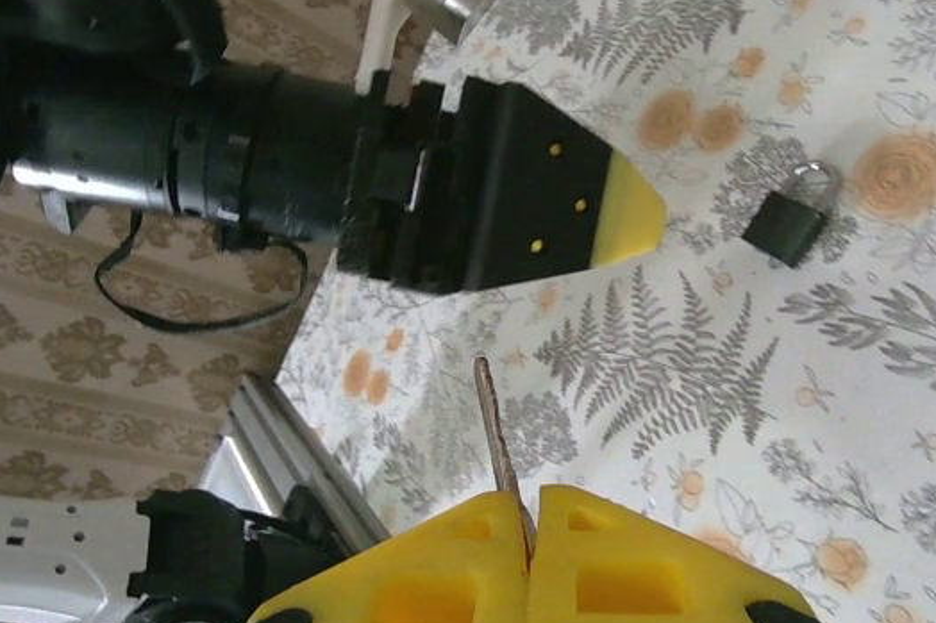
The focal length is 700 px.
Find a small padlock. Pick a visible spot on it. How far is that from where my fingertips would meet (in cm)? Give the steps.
Where the fingertips would meet: pixel (526, 527), depth ≈ 9.3 cm
Small padlock: pixel (788, 225), depth ≈ 32.0 cm
Forward = object depth - fingertip depth = 32.0 - 9.3 = 22.7 cm
Right of the fingertips ≈ 12.3 cm
Down from the fingertips ≈ -5.2 cm
Straight-line distance = √(forward² + right² + down²) = √(22.7² + 12.3² + (-5.2)²) = 26.3 cm
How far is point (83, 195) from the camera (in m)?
0.211
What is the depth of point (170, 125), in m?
0.205
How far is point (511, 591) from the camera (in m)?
0.066
